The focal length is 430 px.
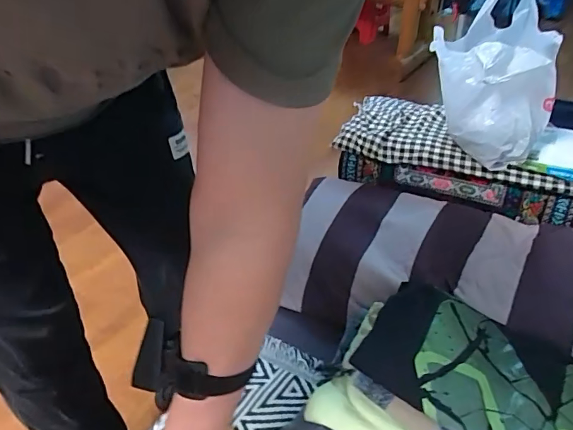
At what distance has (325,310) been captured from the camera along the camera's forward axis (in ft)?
2.304

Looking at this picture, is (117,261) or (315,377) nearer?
(315,377)

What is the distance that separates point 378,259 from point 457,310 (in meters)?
0.183

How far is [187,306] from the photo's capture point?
0.372 metres

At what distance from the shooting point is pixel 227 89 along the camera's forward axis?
0.313m

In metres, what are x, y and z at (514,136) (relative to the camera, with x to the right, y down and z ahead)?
(0.369, -0.126, 0.682)

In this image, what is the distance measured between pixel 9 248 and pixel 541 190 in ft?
2.527

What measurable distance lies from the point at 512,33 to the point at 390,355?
0.555 meters

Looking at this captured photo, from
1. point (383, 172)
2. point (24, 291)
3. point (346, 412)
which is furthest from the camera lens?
point (383, 172)

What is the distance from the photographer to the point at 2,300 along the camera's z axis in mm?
564

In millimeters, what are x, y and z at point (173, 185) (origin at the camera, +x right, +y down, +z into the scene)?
(-160, -40, 649)

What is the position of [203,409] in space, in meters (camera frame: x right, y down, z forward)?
(-0.073, 0.172, 0.379)

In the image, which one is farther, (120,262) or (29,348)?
(120,262)

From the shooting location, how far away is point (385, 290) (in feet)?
2.185

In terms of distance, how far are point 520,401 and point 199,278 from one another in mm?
366

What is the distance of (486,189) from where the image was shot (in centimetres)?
73.7

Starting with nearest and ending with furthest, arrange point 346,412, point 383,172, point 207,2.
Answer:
point 207,2 < point 346,412 < point 383,172

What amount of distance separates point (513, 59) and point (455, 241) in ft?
0.942

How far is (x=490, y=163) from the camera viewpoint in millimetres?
691

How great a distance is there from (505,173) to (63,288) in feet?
2.345

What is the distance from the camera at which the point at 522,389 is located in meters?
0.446

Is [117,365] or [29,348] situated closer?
[29,348]

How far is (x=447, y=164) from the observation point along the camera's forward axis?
75.3cm
